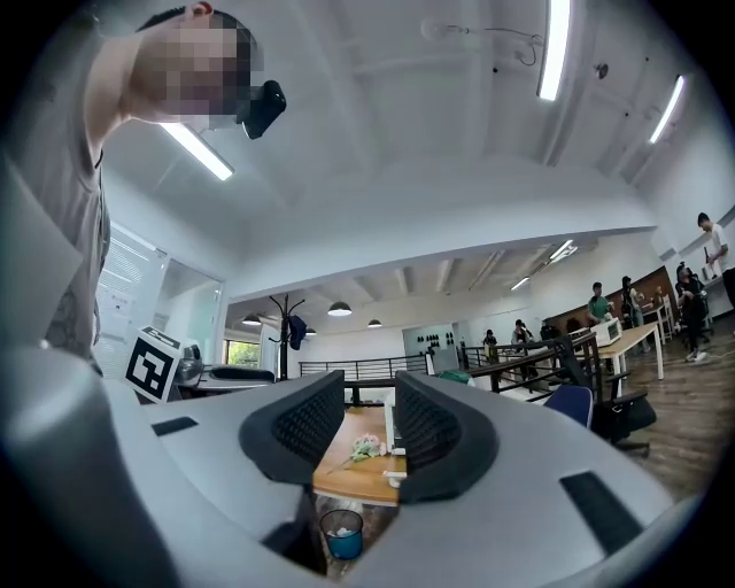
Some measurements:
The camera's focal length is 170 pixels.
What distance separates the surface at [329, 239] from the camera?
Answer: 214 cm
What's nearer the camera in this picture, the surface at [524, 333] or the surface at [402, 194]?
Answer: The surface at [402, 194]
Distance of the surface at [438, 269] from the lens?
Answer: 517 cm
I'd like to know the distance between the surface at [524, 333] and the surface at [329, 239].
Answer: 496 cm
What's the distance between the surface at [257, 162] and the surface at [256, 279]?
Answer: 169 cm
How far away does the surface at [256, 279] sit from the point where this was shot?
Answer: 231 cm
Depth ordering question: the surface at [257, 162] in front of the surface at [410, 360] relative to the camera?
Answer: Yes
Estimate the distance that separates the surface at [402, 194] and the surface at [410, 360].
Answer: 611 cm
